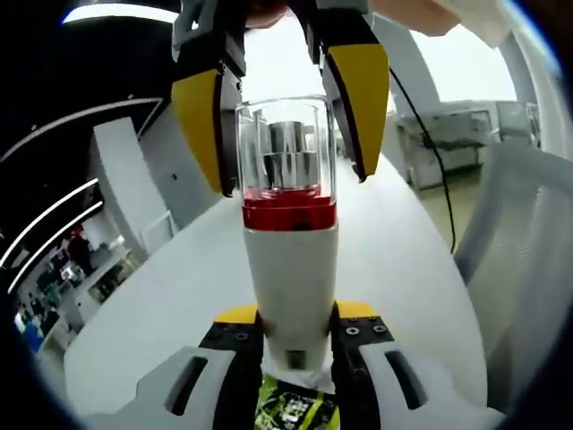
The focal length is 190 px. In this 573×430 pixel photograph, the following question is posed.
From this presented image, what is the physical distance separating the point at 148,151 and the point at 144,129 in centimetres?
47.9

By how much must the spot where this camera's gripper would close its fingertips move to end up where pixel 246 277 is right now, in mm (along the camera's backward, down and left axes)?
(-238, 75, 87)

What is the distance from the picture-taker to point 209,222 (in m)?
0.898

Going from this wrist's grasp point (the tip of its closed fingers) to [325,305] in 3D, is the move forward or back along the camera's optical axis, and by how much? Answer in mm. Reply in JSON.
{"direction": "back", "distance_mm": 44}

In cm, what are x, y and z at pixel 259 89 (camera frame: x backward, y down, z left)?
(-198.5, -156.8, 40.0)

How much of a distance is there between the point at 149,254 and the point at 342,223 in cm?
107.4

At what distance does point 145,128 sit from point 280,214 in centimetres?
414.5

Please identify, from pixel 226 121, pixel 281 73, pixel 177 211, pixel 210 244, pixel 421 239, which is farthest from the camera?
pixel 177 211

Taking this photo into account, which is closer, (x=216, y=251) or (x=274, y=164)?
(x=274, y=164)

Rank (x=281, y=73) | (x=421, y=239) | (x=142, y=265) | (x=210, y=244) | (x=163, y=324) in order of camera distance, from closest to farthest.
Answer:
(x=421, y=239) → (x=163, y=324) → (x=210, y=244) → (x=142, y=265) → (x=281, y=73)

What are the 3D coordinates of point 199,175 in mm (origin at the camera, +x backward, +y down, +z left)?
(-2759, -636, 1472)

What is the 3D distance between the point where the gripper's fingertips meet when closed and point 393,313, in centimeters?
14.5

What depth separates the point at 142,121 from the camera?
2.551 metres

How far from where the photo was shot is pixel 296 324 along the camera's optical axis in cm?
7.9

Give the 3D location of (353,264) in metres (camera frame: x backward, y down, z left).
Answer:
(-0.281, 0.078, -0.097)

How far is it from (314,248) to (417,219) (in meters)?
0.326

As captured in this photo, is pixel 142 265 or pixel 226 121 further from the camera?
pixel 142 265

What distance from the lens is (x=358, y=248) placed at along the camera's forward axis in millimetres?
312

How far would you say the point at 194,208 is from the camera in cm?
306.4

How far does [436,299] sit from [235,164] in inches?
9.50

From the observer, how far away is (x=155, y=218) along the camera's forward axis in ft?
7.664

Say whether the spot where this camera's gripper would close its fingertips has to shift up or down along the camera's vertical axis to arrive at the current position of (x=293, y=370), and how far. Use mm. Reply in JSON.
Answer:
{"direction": "down", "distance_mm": 56}

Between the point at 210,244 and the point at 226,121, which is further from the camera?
the point at 210,244

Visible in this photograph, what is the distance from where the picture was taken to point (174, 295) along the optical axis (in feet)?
1.274

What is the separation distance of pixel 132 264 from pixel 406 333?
3202 mm

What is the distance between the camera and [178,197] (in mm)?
3033

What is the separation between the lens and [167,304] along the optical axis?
0.357 metres
